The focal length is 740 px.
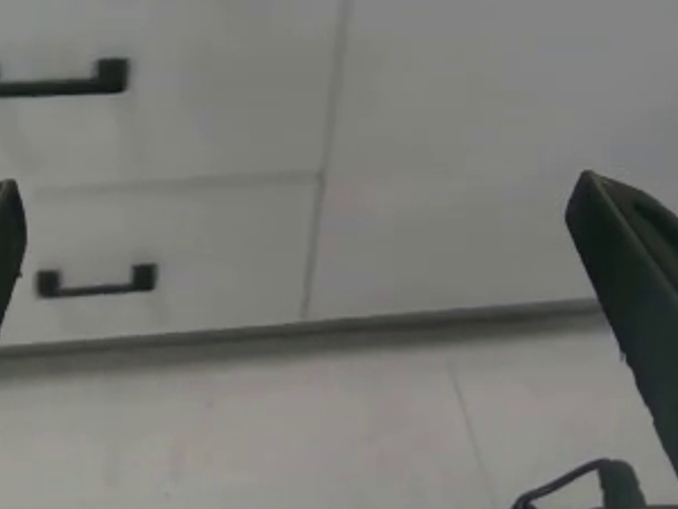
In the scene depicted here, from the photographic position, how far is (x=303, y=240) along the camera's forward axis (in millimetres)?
637

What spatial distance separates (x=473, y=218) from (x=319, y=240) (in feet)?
0.438

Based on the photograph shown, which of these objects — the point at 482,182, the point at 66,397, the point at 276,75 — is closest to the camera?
the point at 276,75

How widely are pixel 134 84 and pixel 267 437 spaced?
0.427 metres

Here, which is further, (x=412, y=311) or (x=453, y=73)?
(x=412, y=311)

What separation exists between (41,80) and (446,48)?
0.264 metres

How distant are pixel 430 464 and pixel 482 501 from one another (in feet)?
0.195

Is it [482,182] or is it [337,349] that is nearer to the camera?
[482,182]

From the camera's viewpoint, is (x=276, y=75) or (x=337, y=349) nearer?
(x=276, y=75)

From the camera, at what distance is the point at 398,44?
0.486 m

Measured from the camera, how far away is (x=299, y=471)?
2.471 ft

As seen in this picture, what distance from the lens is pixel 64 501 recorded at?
2.278ft

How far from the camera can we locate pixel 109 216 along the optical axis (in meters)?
0.570

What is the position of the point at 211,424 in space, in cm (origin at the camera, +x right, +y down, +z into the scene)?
(-13.4, 17.6, 76.7)

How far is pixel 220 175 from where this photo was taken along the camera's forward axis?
553 mm

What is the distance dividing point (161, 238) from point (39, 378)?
279mm

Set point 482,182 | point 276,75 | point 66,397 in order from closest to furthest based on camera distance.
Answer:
point 276,75 → point 482,182 → point 66,397

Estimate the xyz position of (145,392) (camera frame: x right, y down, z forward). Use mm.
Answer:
(-207, 147, 776)

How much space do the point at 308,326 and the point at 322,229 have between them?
0.237m

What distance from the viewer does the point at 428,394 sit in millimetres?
828

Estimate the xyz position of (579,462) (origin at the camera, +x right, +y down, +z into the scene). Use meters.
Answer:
(0.246, 0.215, 0.811)

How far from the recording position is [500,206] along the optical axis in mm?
648

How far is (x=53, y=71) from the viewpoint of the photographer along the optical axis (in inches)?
17.75
